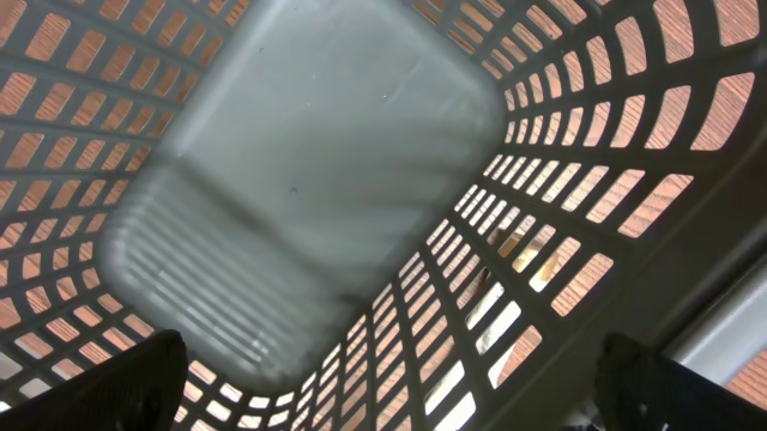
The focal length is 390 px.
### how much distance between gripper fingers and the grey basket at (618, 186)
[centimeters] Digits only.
13.1

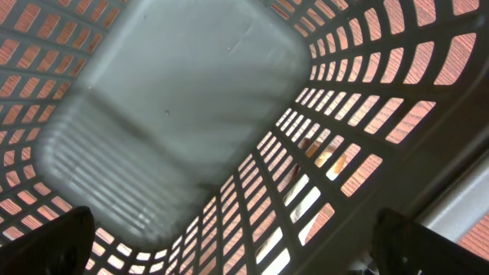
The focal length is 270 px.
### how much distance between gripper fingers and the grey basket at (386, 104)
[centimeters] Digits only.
13.1

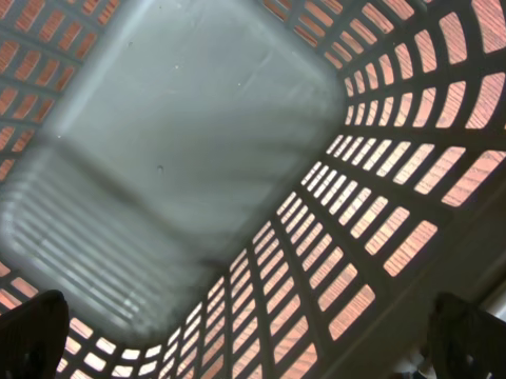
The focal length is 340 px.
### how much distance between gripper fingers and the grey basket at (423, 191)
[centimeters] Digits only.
10.9

